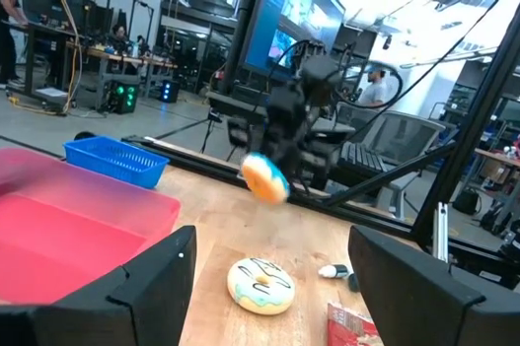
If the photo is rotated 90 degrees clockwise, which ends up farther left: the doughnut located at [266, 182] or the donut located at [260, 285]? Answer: the donut
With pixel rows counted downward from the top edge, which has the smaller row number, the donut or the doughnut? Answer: the doughnut
